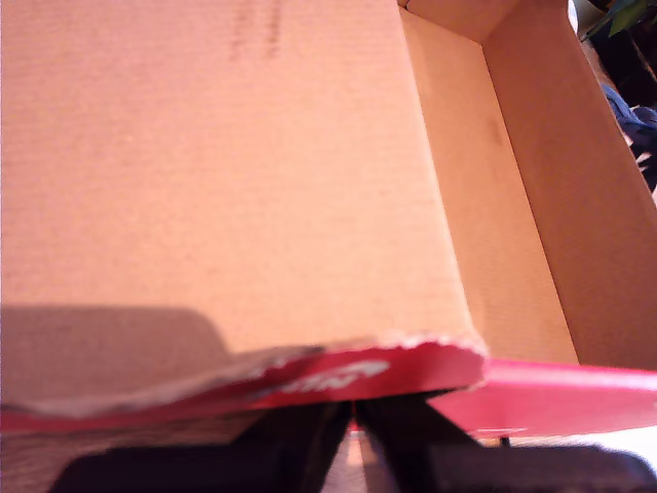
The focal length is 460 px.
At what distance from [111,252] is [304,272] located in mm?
34

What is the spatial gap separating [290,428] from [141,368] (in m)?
0.028

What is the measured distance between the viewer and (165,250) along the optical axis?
8.3cm

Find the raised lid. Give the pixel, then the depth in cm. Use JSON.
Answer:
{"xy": [206, 185], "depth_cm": 8.8}

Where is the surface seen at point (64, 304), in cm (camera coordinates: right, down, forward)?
(-4.6, 0.8, 7.7)

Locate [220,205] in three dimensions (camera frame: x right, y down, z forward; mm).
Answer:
(-23, -9, 87)

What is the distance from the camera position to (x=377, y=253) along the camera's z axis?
3.49 inches

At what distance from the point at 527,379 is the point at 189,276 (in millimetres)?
79

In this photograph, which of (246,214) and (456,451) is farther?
(246,214)

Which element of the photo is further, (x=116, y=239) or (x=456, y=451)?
(x=116, y=239)

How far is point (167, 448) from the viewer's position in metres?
0.059

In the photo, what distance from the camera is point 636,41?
23.37 inches

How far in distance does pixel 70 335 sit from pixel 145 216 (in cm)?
2.3

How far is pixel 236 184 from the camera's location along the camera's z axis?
89mm

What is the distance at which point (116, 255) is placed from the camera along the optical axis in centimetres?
8.1

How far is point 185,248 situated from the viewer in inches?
3.29

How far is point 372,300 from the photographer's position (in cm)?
8.5
